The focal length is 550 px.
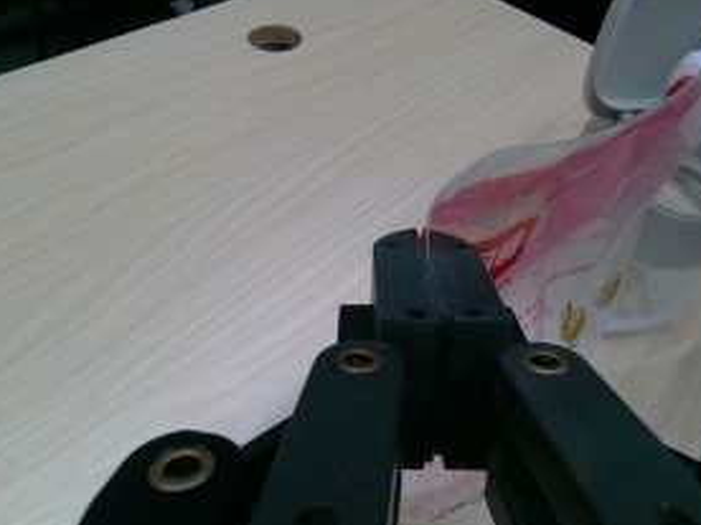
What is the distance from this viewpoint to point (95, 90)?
0.445 m

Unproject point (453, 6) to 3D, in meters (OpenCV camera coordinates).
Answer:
(0.110, -0.272, 0.584)

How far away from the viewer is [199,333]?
12.09 inches

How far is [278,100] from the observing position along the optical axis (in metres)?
0.453

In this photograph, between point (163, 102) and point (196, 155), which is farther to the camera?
point (163, 102)

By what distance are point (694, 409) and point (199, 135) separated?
0.372m

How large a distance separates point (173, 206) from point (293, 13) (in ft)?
0.921

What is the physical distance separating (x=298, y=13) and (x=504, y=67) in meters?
0.207

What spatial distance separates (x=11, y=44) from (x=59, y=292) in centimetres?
162.8

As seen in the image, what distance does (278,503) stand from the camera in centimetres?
5.1

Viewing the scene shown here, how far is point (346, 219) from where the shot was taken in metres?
0.371

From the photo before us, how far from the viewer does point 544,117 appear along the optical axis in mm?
464

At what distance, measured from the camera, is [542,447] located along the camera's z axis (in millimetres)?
59

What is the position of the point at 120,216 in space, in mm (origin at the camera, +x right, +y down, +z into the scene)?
(-146, -29, 359)

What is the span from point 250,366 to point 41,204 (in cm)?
18.4

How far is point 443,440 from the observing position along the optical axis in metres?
0.082

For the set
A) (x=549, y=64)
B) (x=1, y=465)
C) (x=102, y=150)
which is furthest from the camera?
(x=549, y=64)

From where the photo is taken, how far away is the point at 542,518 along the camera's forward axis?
0.067 metres

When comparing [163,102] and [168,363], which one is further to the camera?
[163,102]

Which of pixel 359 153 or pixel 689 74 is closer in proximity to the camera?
pixel 689 74

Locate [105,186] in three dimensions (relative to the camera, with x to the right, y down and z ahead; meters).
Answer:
(-0.163, -0.051, 0.376)

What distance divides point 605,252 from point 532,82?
1.313ft

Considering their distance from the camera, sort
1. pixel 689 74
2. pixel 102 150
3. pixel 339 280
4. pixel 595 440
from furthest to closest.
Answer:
pixel 102 150
pixel 339 280
pixel 689 74
pixel 595 440
